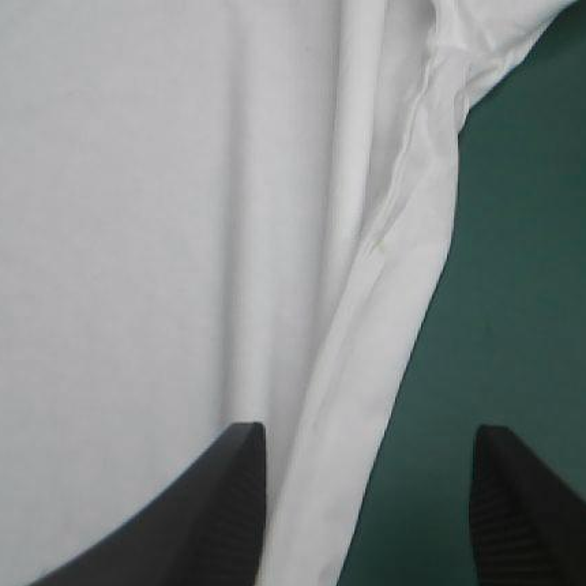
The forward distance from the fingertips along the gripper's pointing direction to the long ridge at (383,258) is 7.3 inches.
